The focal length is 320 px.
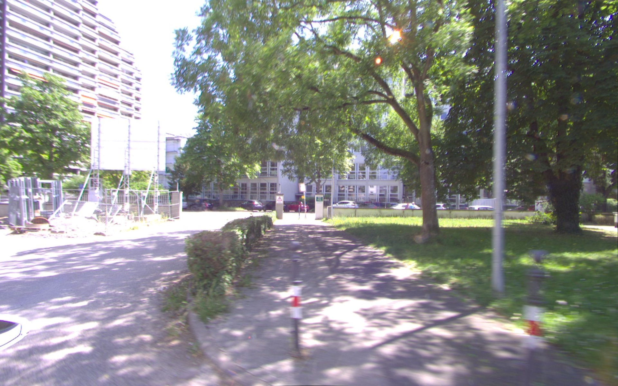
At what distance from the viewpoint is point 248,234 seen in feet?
26.1

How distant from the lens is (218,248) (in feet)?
15.6

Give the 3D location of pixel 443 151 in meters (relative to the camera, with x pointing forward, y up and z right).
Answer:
(14.96, 2.16, 6.35)

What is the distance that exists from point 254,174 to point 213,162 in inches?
271

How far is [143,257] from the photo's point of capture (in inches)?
330

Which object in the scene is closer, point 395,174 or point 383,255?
point 383,255

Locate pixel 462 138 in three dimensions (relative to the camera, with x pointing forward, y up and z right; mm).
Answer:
(14359, 2622, 6957)

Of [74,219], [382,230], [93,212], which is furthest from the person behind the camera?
[93,212]

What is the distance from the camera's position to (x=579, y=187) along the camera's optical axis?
13.4 meters

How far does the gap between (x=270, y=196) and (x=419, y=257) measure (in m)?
45.1

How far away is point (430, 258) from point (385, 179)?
156 feet

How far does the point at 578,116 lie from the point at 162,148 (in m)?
23.2

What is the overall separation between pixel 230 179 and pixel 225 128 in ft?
109

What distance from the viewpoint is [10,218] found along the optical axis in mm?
18555

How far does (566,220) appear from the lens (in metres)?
13.4

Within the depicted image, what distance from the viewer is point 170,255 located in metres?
8.77

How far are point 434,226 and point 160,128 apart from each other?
65.8ft

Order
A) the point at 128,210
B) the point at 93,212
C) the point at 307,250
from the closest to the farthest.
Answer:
the point at 307,250 < the point at 93,212 < the point at 128,210

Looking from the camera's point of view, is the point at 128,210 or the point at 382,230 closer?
the point at 382,230

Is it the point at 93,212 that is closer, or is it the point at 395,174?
the point at 93,212

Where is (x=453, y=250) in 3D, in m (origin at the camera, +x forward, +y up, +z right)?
(8.51, -1.34, 3.87)

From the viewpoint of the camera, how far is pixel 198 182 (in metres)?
45.0

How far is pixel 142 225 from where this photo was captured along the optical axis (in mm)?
17110
